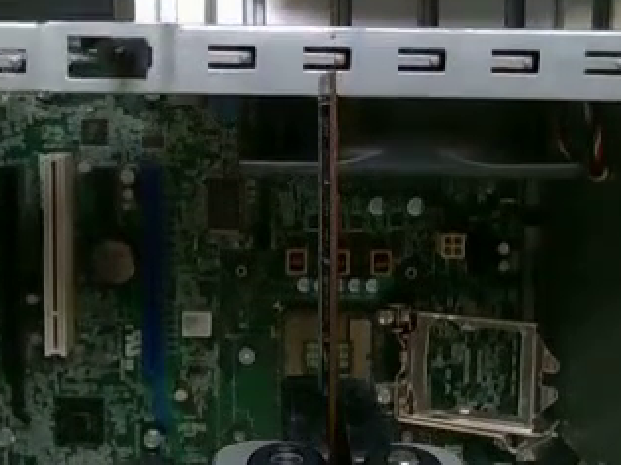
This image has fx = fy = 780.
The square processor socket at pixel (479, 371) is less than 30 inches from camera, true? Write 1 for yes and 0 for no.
1
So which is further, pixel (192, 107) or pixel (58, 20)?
pixel (192, 107)
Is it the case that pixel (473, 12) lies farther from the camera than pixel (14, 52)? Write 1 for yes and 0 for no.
1
